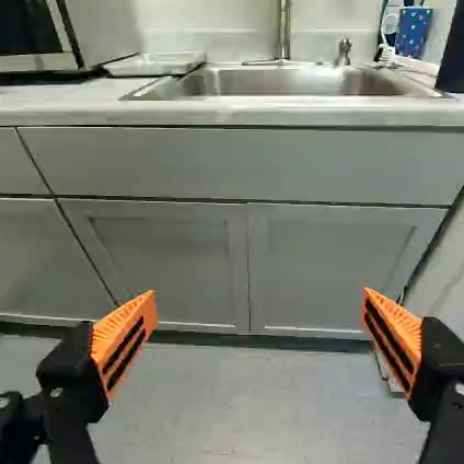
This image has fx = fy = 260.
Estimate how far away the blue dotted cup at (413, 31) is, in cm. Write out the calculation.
Physical span ≈ 8.0 cm
Edges: (399, 29), (427, 33)
Apparent span = √((427 - 399)² + (33 - 29)²) = 28 px
Distance = focal length · physical span / apparent span = 260 · 8.0 / 28 = 74.3 cm
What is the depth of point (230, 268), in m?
0.77
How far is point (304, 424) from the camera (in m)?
0.78
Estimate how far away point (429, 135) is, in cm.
48.2
